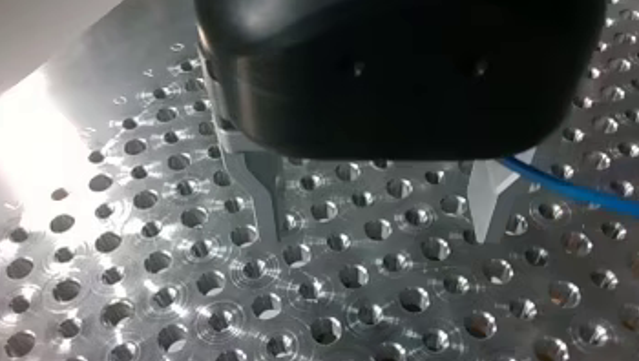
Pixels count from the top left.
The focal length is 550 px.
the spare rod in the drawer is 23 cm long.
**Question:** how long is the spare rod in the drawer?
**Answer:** 23 cm

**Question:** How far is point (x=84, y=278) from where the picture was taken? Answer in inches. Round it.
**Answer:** 7 in, roughly.

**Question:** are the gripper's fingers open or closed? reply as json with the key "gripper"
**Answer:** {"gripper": "open"}

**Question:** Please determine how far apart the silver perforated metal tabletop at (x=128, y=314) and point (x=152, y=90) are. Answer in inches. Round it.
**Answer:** Approximately 4 in.

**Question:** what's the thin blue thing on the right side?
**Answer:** a cable or tube

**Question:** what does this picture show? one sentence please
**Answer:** a black robot gripper with two grey fingers is held over a shiny metal surface full of round holes, with a blue cable off to the right.

